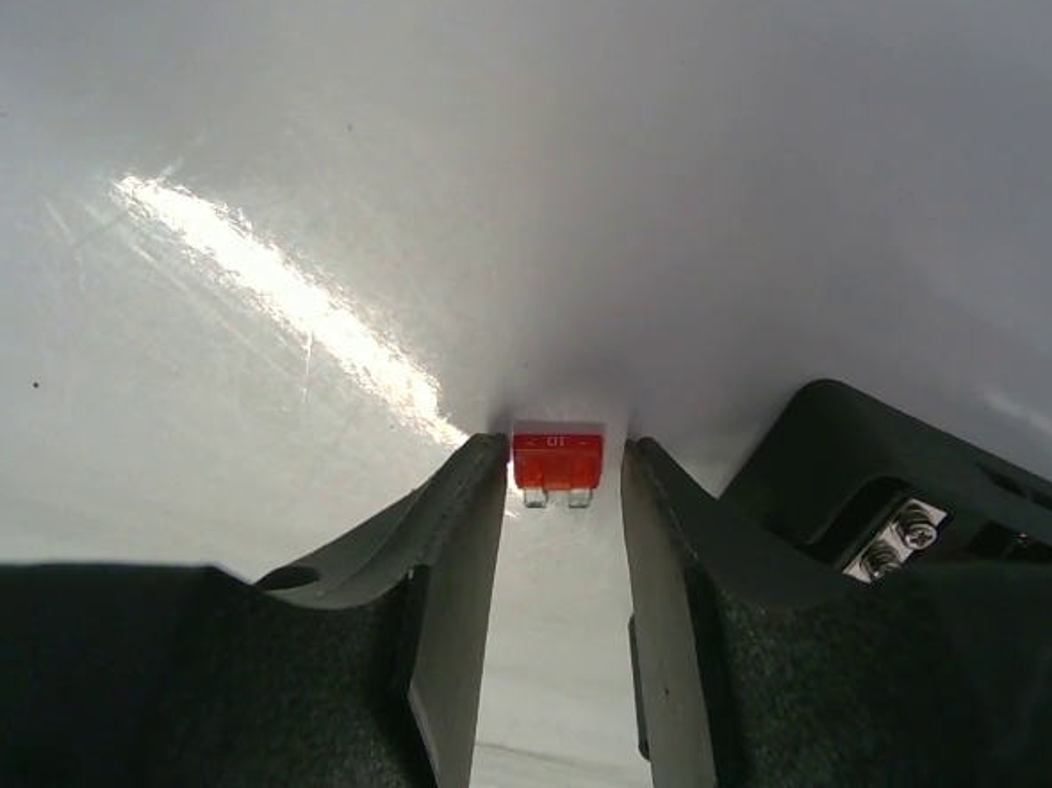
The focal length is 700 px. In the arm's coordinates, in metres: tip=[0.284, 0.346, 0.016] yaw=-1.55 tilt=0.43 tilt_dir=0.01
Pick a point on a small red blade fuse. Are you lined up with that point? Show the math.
Small red blade fuse: at (557, 462)
Where the gripper would land: (549, 449)
Offset right in the picture ≈ 0.002 m
Offset up in the picture ≈ -0.001 m
Picture right, in the arm's axes = (cos(yaw), sin(yaw)) = (cos(-1.55), sin(-1.55)) = (0.021, -1.000)
Picture up, in the arm's axes = (-sin(yaw), cos(yaw)) = (1.000, 0.021)
Move = offset right × picture right + offset up × picture up = 0.002 × (0.021, -1.000) + (-0.001) × (1.000, 0.021) = (-0.001, -0.002) m
New position = tip + move = (0.284, 0.346) + (-0.001, -0.002) = (0.283, 0.344) m
Length of the move = √((-0.001)² + (-0.002)²) = 0.002 m
Lined up (within 0.02 m)? 0.002 < 0.02, so yes
